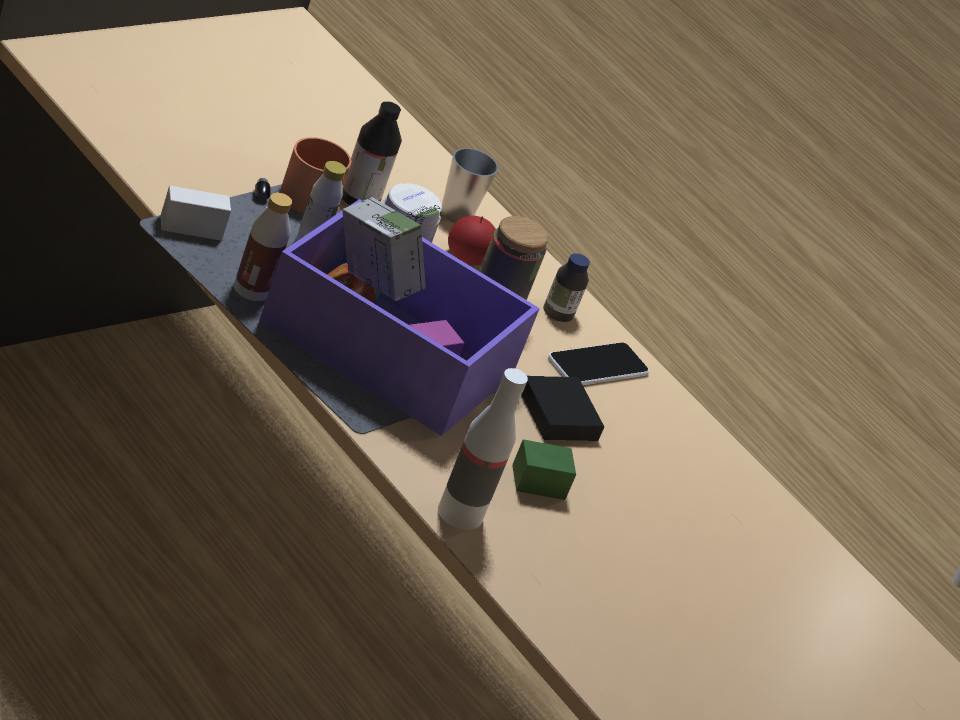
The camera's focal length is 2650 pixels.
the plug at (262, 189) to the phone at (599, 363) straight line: 1.8 feet
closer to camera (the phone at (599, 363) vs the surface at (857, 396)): The phone at (599, 363)
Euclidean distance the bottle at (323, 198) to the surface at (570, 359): 1.4 feet
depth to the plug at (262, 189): 12.5 feet
